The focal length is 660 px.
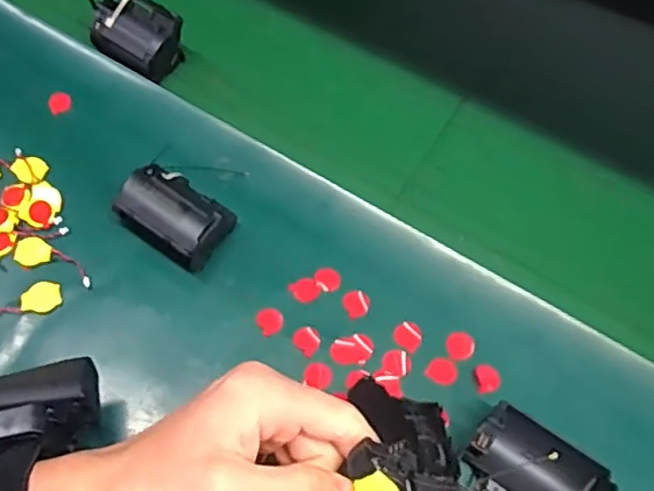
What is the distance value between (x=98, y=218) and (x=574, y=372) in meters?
0.308

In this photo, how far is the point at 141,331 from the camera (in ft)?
1.282

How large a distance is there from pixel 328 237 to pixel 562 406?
167 millimetres

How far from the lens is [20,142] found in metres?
0.438

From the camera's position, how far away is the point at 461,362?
417mm

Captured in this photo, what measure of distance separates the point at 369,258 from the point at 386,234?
0.070ft

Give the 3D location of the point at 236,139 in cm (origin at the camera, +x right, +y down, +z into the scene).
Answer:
(-6.7, -7.5, 45.9)

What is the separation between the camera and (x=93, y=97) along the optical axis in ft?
1.508

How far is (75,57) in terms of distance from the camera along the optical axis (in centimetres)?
46.7

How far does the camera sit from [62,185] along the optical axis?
0.430m

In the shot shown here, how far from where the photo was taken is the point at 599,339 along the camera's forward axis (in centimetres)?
42.6

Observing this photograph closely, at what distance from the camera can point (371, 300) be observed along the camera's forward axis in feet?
1.396

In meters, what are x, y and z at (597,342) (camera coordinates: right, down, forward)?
(0.155, 0.057, 0.425)

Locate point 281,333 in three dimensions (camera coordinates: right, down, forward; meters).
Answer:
(-0.031, 0.054, 0.406)

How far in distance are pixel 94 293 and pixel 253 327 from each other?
102mm

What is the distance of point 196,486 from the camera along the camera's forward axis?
0.847 ft
